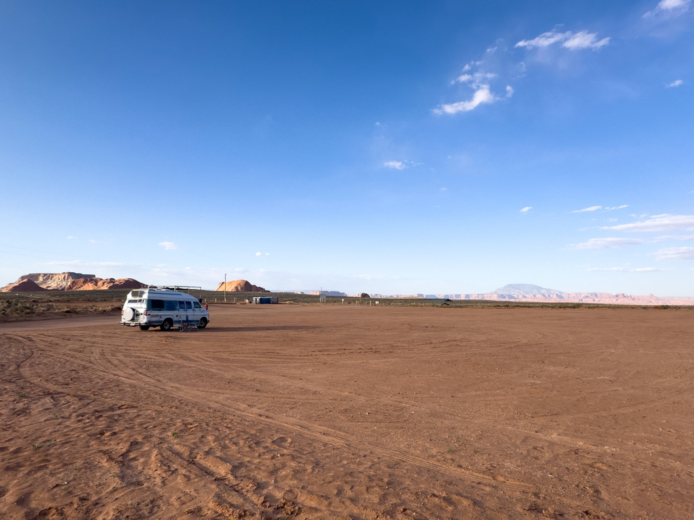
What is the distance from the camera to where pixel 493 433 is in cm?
727

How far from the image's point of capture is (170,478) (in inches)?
195

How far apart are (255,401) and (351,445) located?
3414 millimetres

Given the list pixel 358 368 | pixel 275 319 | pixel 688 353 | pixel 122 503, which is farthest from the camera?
pixel 275 319

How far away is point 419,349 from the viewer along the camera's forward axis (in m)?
17.6

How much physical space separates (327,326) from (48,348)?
17015 mm

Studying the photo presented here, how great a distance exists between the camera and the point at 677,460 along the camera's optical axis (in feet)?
20.7

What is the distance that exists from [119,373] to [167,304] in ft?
44.8

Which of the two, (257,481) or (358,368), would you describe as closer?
(257,481)

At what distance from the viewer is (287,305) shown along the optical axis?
73875 mm

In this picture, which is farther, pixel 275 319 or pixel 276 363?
pixel 275 319

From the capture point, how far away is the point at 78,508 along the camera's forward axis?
420 cm

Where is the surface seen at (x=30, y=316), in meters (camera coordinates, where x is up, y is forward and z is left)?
(-4.69, 32.34, 26.27)

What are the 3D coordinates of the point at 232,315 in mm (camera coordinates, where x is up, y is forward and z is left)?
(-5971, 41656, 12268)

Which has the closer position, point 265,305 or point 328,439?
point 328,439

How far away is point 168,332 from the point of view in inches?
935

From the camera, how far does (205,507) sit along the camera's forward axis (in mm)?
4293

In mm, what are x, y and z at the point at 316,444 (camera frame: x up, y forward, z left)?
(-3026, 6391, 505)

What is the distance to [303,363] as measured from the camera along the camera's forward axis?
14.0 m

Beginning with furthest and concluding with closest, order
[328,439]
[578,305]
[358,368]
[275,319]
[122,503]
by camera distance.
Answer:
[578,305]
[275,319]
[358,368]
[328,439]
[122,503]

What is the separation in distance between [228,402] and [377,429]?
11.8ft

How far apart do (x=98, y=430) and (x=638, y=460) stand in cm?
888

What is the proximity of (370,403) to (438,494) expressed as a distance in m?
4.32
